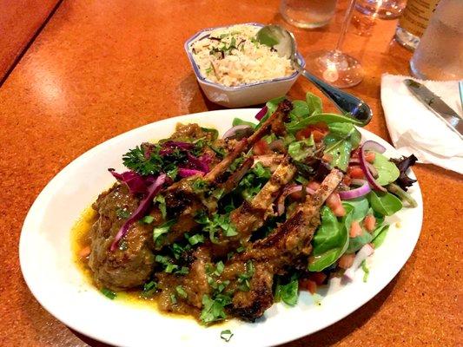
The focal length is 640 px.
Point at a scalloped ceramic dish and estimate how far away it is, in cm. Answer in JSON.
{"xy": [244, 89], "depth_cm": 61.2}
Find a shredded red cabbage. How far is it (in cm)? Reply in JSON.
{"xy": [140, 209], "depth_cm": 47.4}
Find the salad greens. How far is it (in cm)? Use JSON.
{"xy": [330, 239], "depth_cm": 47.2}
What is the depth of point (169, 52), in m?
0.75
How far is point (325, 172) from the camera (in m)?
0.50
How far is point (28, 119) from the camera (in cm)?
64.2
